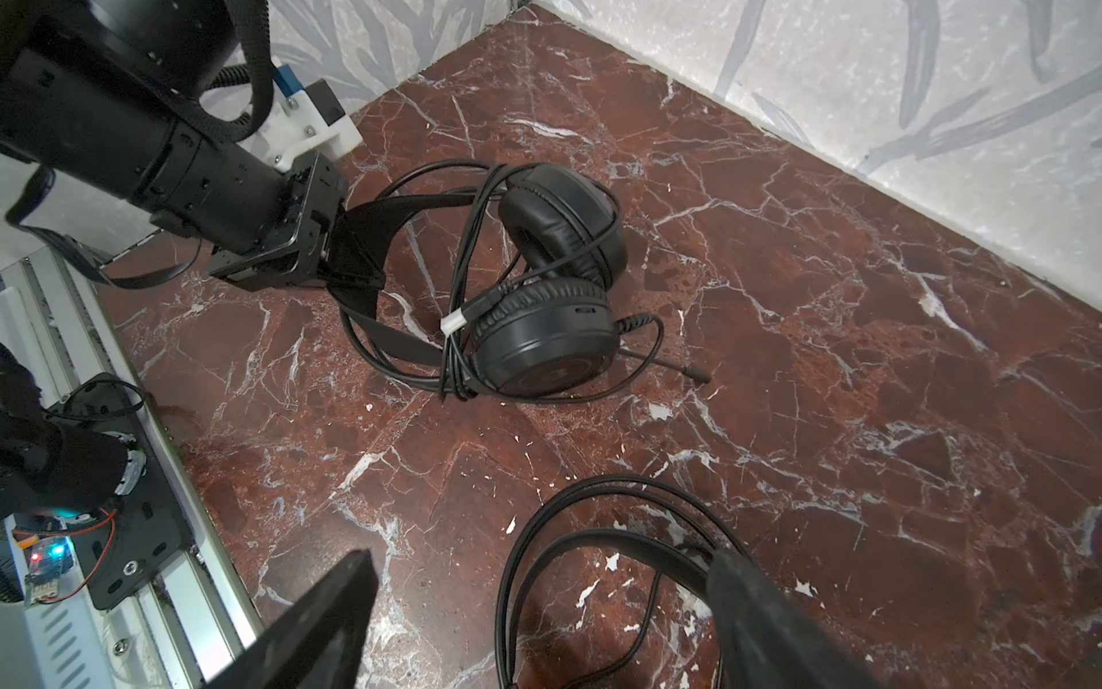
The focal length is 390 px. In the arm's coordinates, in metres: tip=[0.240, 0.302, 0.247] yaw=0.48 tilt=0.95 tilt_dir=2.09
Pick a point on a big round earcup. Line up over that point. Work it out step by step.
Big round earcup: pixel (545, 340)
Spot straight below the gripper: (549, 566)
Gap right in the image ≈ 0.003 m
Gap up in the image ≈ 0.104 m
Image right, in the arm's axes = (cos(yaw), sin(yaw)) = (cos(0.48), sin(0.48)) = (0.887, 0.462)
Image up, in the arm's axes = (-sin(yaw), cos(yaw)) = (-0.462, 0.887)
Move = gap right * image right + gap up * image up = 0.003 * (0.887, 0.462) + 0.104 * (-0.462, 0.887) = (-0.045, 0.094) m
Goal = tip + move = (0.240, 0.302) + (-0.045, 0.094) = (0.195, 0.396) m
Length of the move = sqrt((-0.045)^2 + 0.094^2) = 0.104 m
Lined up before moving (within 0.02 m)? 0.104 >= 0.02, so no
